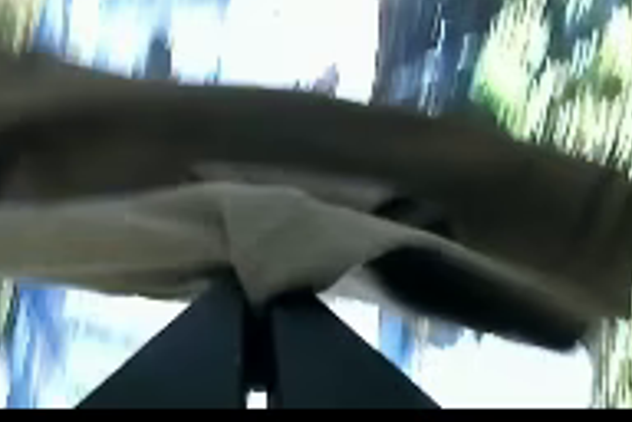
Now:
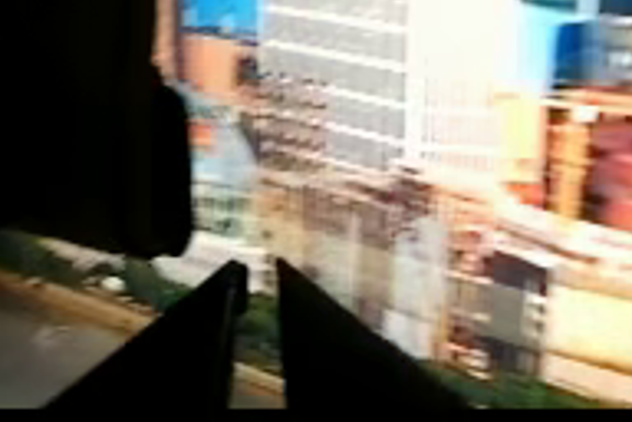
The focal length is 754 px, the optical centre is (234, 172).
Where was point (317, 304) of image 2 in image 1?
on the gripper
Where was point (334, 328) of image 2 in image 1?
on the gripper
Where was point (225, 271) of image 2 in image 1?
on the gripper
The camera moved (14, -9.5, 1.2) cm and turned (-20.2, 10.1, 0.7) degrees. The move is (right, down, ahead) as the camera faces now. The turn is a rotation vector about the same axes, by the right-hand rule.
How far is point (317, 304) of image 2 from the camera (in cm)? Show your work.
In image 1: it moves with the camera, so can't triangulate
Depth by eye ≈ 13.8 cm
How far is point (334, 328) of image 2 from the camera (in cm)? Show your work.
In image 1: it moves with the camera, so can't triangulate
Depth by eye ≈ 12.8 cm
